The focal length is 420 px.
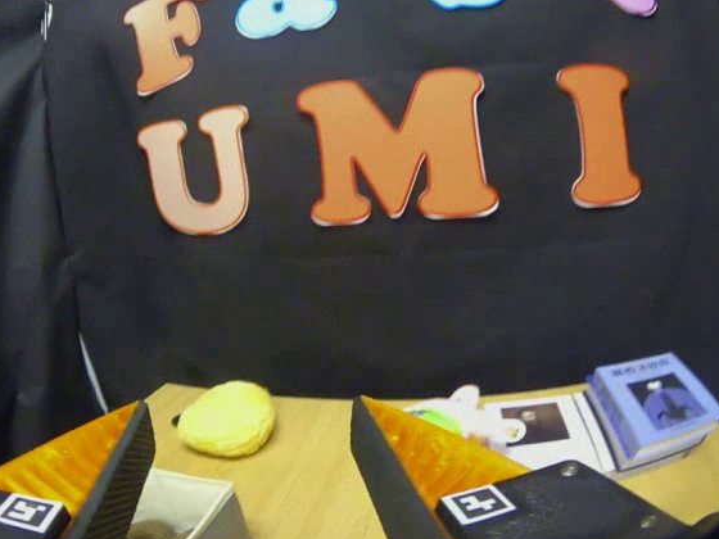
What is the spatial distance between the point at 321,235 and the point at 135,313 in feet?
1.962

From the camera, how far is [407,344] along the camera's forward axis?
0.887 meters

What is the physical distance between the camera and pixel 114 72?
877 millimetres

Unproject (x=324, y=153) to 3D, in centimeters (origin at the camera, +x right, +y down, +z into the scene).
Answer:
(-6.5, -27.0, 82.7)

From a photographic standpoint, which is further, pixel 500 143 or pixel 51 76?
pixel 51 76

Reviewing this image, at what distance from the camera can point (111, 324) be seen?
104.5cm

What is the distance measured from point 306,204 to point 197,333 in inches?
18.82

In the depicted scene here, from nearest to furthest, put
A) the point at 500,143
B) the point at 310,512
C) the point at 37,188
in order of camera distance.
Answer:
1. the point at 310,512
2. the point at 500,143
3. the point at 37,188

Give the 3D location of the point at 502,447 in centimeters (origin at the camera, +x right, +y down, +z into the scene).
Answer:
(23.6, 31.0, 57.1)

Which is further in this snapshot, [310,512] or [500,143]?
[500,143]

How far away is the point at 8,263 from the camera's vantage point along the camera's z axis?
80.8cm

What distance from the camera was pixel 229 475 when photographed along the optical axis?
1.925 feet

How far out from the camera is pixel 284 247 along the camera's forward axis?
89.5 cm

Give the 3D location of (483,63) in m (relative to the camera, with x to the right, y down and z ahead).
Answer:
(0.272, -0.446, 0.718)

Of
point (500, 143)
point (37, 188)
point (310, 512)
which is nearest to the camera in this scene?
point (310, 512)

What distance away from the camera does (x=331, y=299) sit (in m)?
0.900

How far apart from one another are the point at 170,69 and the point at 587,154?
0.977 meters

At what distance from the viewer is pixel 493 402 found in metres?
0.713

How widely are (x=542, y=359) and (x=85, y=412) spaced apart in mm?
1228

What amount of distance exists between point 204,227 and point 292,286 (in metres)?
0.262

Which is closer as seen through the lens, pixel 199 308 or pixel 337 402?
pixel 337 402

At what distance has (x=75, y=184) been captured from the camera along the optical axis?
966mm

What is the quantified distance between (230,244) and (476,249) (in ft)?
1.763
